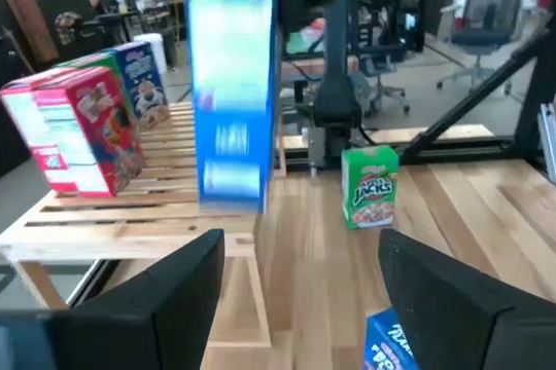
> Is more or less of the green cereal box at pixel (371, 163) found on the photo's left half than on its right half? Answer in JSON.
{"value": "less"}
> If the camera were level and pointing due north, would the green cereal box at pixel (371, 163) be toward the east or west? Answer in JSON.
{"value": "east"}
